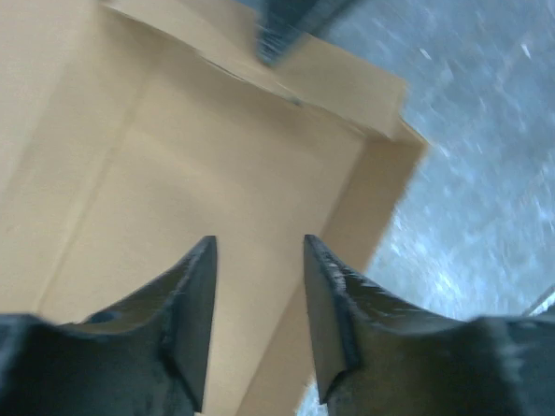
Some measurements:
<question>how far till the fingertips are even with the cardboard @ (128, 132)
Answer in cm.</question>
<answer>~14.6 cm</answer>
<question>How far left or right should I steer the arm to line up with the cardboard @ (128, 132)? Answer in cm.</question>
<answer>10.3 cm left</answer>
